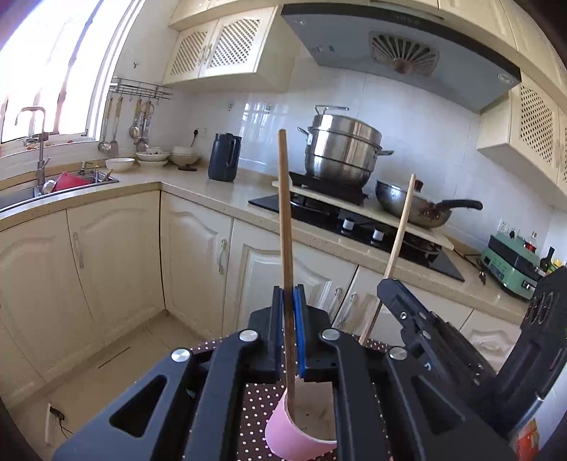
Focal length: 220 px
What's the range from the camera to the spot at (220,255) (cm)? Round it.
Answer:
Roughly 75cm.
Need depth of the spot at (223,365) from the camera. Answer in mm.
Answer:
About 61mm.
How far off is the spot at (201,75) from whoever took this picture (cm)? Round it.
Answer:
Looks like 87cm.
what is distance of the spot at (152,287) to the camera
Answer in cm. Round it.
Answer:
The depth is 92cm.
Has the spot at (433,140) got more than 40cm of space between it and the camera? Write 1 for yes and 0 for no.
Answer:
1
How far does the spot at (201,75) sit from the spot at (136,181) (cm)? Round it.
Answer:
Roughly 68cm.
